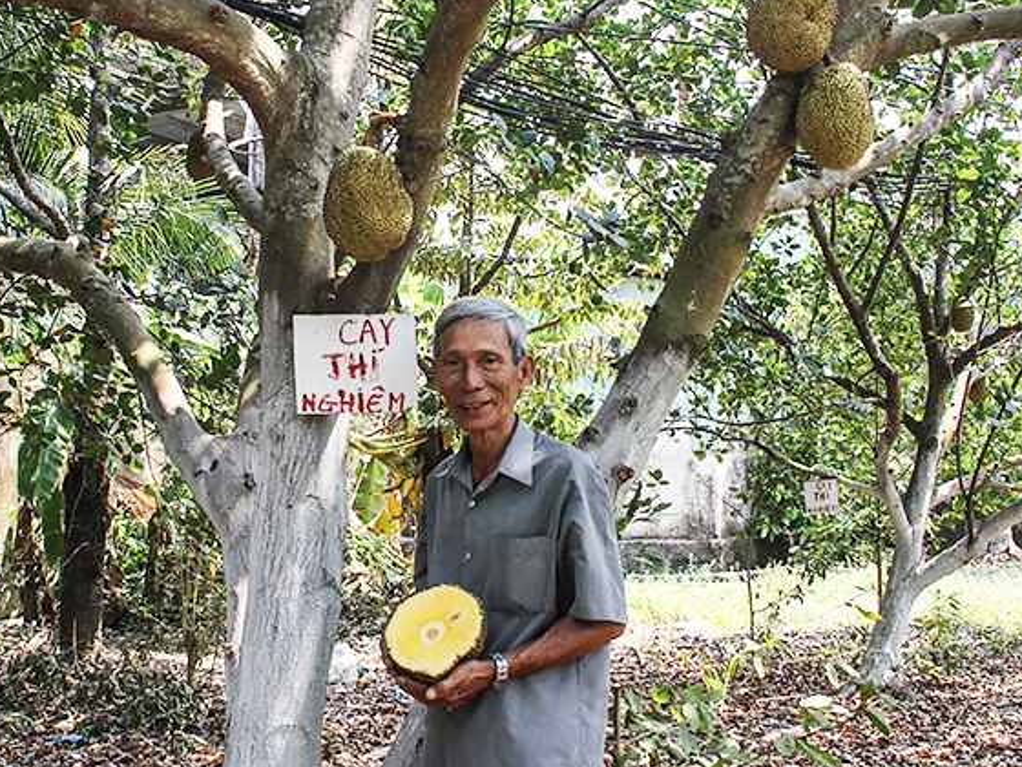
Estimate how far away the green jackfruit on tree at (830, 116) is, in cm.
244.3
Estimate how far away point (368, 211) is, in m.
2.41
